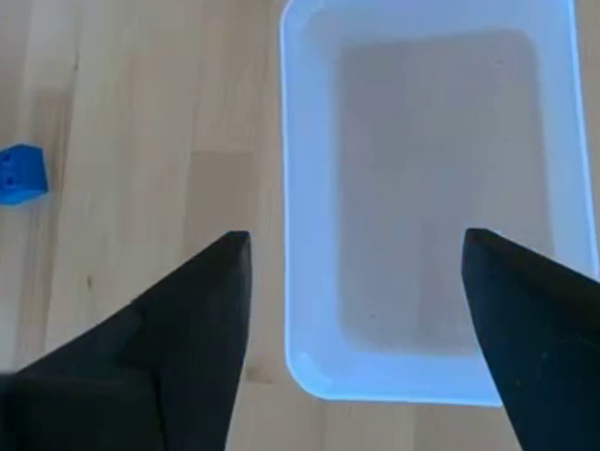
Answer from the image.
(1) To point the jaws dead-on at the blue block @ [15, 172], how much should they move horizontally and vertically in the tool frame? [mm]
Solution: Left by 203 millimetres, down by 69 millimetres.
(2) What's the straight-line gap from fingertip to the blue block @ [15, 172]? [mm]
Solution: ~316 millimetres.
